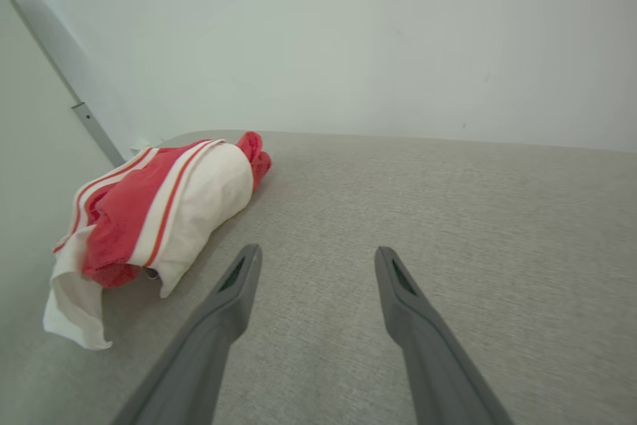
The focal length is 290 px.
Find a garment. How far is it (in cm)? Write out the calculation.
Location: (161, 207)
Edges: (46, 331), (213, 139)
Size in the image = sqrt((213 - 46)^2 + (331 - 139)^2) = 254 px
Actual size: about 18.9 cm
Depth = focal length * actual size / size in the image = 290 * 18.9 / 254 = 21.6 cm
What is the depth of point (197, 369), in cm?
6.3
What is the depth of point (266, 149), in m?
0.40
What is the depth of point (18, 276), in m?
0.32
